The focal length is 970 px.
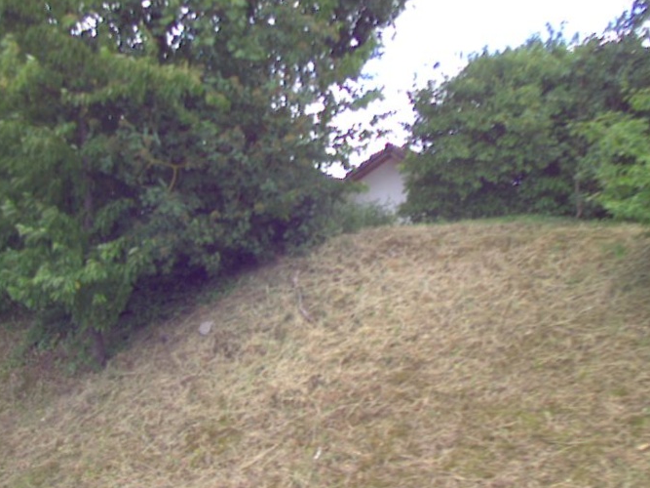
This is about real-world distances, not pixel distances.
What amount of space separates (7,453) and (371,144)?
5.14m

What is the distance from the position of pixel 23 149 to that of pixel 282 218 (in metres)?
3.07

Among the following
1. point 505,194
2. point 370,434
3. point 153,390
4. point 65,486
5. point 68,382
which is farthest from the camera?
point 505,194

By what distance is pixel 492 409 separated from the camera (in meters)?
7.75

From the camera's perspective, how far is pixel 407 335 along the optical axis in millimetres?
9191

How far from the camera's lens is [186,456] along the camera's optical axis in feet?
28.2

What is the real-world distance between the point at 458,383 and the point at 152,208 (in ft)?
13.7

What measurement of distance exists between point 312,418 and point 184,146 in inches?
148

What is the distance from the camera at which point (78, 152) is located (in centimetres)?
961

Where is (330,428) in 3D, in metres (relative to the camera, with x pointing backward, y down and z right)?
(-8.20, 1.53, 0.05)

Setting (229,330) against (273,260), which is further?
(273,260)

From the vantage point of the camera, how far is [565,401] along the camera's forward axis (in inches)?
294

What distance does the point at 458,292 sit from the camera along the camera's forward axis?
31.6 feet

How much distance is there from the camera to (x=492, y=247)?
10.2 metres

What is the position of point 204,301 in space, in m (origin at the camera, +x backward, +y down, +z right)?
(-10.74, 0.61, -1.35)

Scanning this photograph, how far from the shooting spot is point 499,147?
37.2ft

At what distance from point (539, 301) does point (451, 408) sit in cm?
162

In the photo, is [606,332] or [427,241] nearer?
[606,332]

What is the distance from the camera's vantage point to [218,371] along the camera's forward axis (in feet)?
31.6

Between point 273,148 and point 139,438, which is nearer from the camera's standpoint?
point 139,438

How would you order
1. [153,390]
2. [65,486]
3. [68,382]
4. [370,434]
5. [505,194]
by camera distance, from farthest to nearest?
[505,194], [68,382], [153,390], [65,486], [370,434]

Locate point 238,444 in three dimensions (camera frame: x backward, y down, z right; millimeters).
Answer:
(-8411, 1712, -760)

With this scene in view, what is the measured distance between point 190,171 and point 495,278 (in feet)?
11.5
